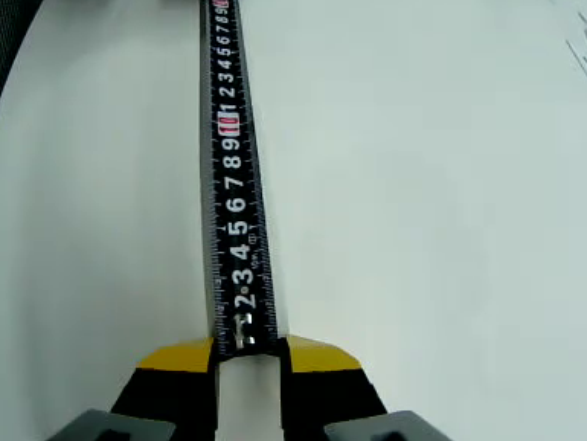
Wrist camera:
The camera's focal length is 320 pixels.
### Can you estimate how far the spot at (26, 298) is from the blade at (232, 162)? A rough figure will do.
5 inches

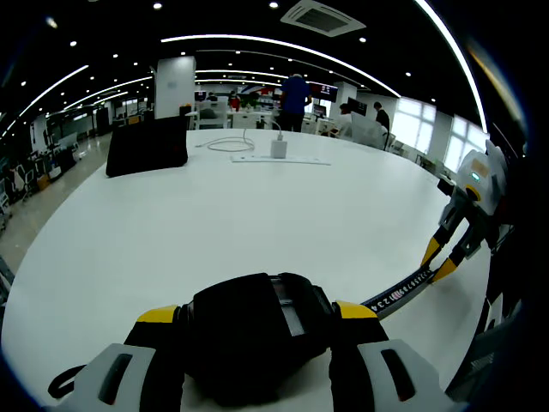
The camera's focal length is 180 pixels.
### Can you estimate how far the case at (253, 330) is from the blade at (402, 292)? A rough figure will do.
7 inches

